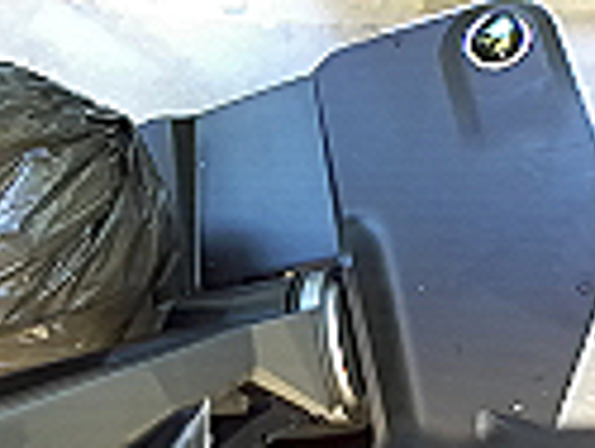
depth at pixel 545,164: 15.1 in
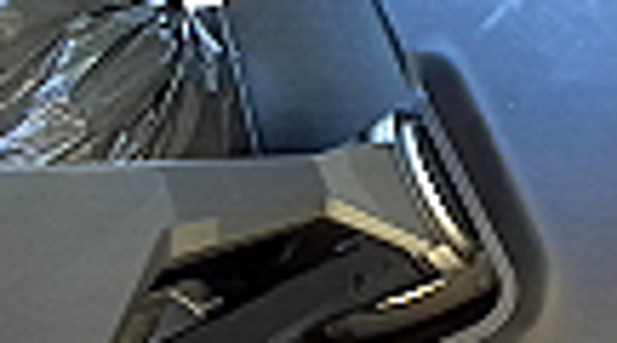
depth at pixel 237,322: 8.1 in
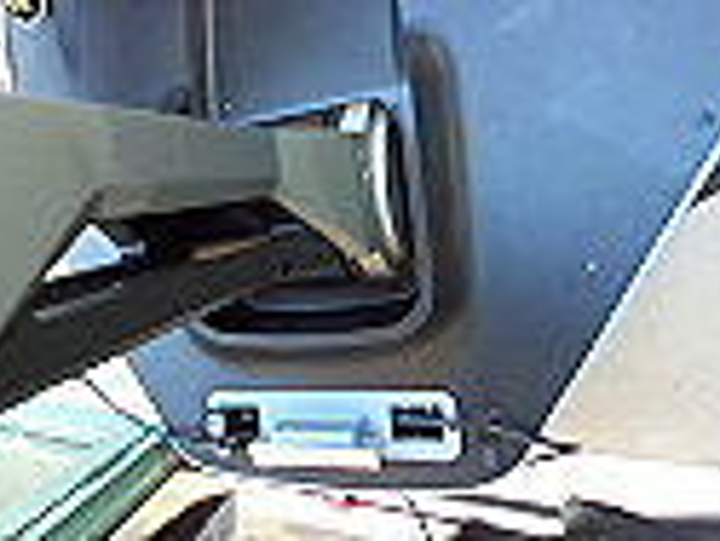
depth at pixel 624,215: 14.2 in
